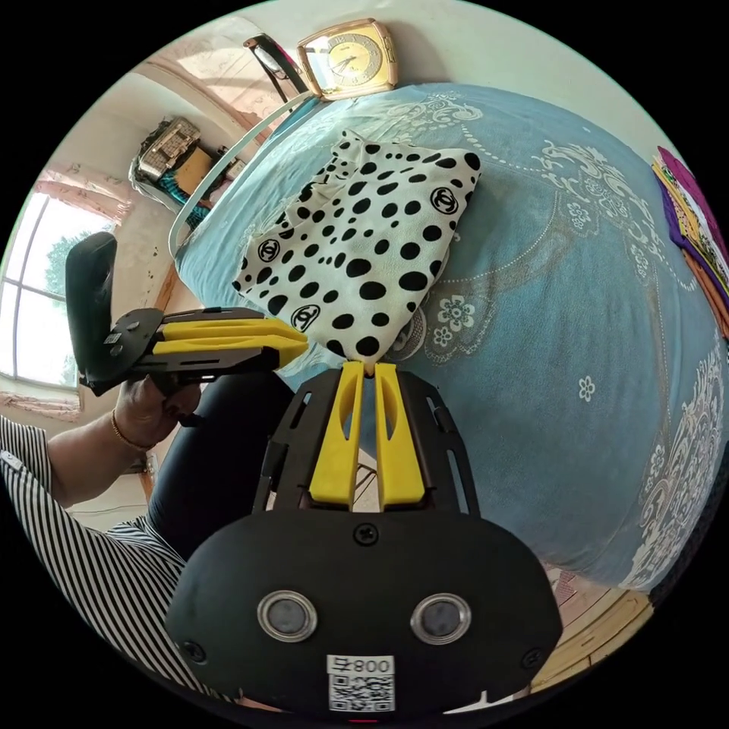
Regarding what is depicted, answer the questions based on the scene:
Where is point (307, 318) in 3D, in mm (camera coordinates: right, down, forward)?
(-61, -59, 224)

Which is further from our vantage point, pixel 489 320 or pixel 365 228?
pixel 365 228

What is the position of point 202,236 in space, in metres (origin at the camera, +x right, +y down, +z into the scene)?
(-0.496, -0.418, 0.463)

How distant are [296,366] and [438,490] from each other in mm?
218

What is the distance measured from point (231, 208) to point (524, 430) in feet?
2.511

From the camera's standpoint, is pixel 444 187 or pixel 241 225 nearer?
pixel 444 187

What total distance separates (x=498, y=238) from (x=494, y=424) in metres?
0.200

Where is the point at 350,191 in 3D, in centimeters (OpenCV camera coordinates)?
(-1.8, -25.7, 24.0)

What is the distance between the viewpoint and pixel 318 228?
0.259 metres

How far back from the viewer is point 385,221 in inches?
8.10

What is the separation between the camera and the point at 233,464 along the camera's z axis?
0.228 metres

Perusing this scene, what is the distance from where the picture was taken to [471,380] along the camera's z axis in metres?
0.175

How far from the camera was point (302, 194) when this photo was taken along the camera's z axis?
248mm

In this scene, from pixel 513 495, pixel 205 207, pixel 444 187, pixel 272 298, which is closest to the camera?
pixel 513 495

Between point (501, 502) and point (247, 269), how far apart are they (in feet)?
1.414

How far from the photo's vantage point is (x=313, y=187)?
24.9cm

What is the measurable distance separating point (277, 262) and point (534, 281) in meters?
0.327

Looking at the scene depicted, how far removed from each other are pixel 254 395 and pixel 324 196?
0.308 m

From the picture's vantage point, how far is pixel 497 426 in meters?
0.160

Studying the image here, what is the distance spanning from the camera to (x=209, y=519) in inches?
7.34

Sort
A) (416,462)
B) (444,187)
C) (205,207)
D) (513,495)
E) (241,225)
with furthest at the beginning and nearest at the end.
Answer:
1. (205,207)
2. (241,225)
3. (444,187)
4. (513,495)
5. (416,462)

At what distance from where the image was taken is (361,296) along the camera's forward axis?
0.206 meters
